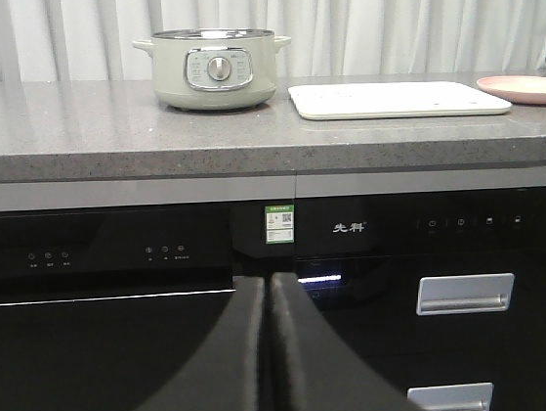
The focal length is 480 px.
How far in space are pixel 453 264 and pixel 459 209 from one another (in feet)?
0.325

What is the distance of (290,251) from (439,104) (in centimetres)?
39.9

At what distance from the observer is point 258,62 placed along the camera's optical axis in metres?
0.837

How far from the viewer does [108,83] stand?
3.887 ft

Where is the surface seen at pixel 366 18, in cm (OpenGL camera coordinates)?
(24.8, 49.5, -126.9)

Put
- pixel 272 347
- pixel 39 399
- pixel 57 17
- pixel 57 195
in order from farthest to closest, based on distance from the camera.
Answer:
1. pixel 57 17
2. pixel 39 399
3. pixel 57 195
4. pixel 272 347

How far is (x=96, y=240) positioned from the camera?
27.85 inches

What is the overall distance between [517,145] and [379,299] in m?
0.316

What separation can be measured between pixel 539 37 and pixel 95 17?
1.160m

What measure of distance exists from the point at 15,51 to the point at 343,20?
2.791ft

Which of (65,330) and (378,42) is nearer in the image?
(65,330)

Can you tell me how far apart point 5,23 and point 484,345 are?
129.5cm

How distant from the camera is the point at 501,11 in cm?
126.2

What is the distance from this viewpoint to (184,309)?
2.476ft

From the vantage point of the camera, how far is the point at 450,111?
84.6cm

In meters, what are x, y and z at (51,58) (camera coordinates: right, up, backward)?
(-0.569, 0.378, -1.226)

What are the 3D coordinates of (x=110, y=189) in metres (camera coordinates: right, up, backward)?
(-0.225, 0.022, -0.668)

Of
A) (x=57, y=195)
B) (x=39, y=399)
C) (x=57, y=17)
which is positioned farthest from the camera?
(x=57, y=17)

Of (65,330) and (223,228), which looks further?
(65,330)

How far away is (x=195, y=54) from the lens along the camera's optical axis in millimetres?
799

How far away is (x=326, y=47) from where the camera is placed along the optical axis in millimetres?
1286

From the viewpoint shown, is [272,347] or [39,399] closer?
[272,347]

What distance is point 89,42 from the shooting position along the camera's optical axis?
1213 millimetres
